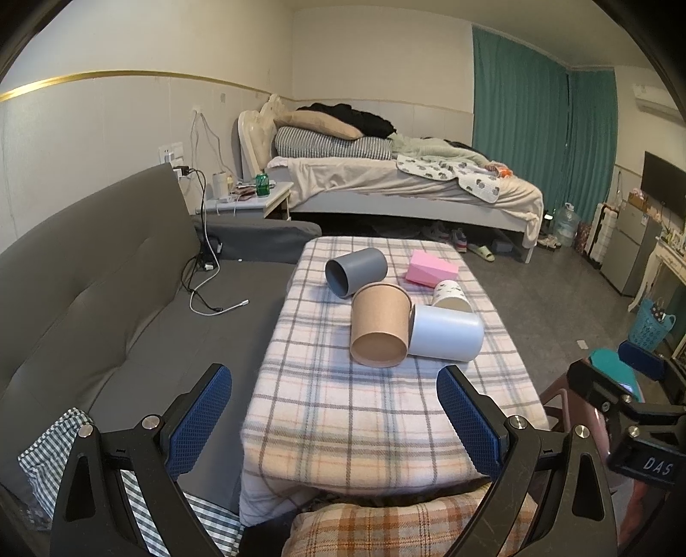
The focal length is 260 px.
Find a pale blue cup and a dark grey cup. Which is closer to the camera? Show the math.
Pale blue cup: at (446, 332), depth ≈ 31.8 cm
Dark grey cup: at (356, 272), depth ≈ 45.2 cm
Compare the depths: 31.8 < 45.2
Closer: pale blue cup
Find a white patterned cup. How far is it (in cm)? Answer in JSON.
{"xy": [450, 296], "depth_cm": 36.7}
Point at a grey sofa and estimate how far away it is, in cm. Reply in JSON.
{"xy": [107, 300], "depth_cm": 54.2}
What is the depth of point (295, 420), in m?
0.281
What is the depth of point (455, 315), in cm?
32.8
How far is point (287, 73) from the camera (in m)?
2.049
